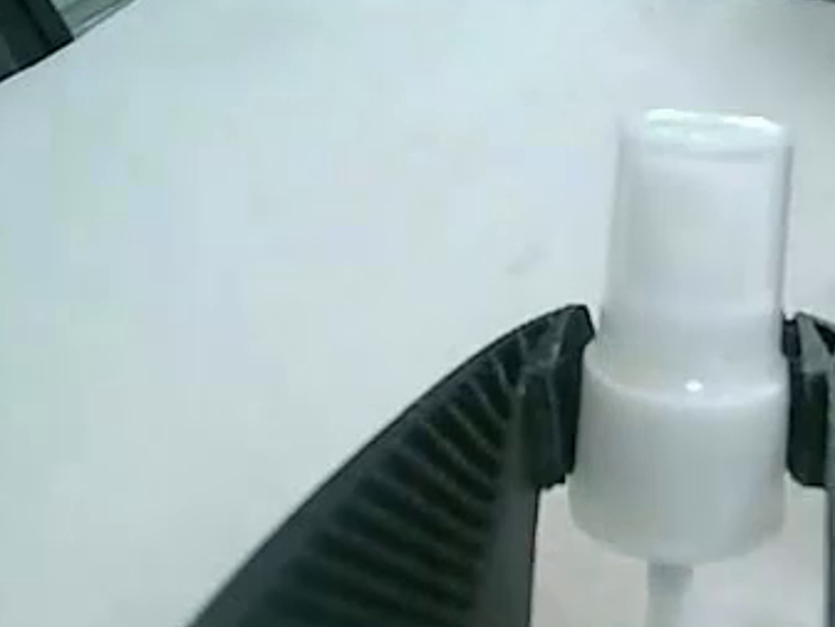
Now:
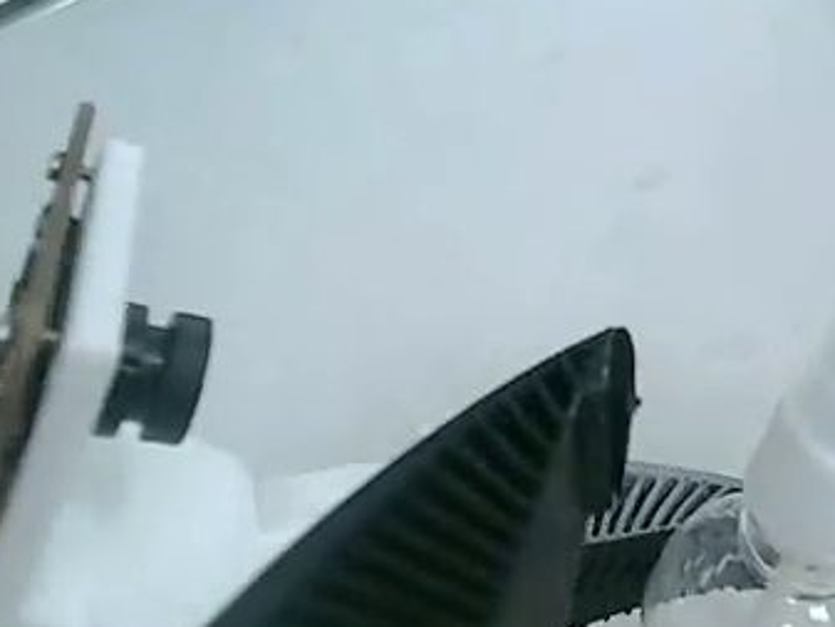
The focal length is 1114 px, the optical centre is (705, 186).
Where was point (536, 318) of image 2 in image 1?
hidden
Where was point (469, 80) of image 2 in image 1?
[328, 182]
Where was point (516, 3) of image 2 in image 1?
[372, 94]
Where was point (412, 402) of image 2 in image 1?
hidden
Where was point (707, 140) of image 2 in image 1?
[586, 215]
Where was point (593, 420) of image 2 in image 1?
on the gripper
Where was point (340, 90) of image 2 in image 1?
[187, 211]
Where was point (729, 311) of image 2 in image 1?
hidden
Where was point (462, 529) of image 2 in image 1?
on the gripper
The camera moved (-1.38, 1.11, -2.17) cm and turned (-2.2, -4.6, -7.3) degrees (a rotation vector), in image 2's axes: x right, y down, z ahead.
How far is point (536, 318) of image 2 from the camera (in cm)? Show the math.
In image 1: hidden, so can't triangulate
Depth ≈ 43.7 cm
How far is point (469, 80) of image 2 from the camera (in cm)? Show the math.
In image 1: (328, 182)
Lens distortion: small
Corrected for the turn = (328, 182) rotated by (2.2, 4.6, 7.3) degrees = (431, 99)
Disparity in x = 431 - 469 = -38 px
Pixels from centre = 431 - 705 = -274 px
Depth = (focal length · move right - pixels from centre · move ahead) / disparity = (1114 · (-1.38) - (-274) · (-2.17)) / (-38) = (-1537.32 - 594.58) / (-38) = -2131.9 / (-38) = 56.1 cm
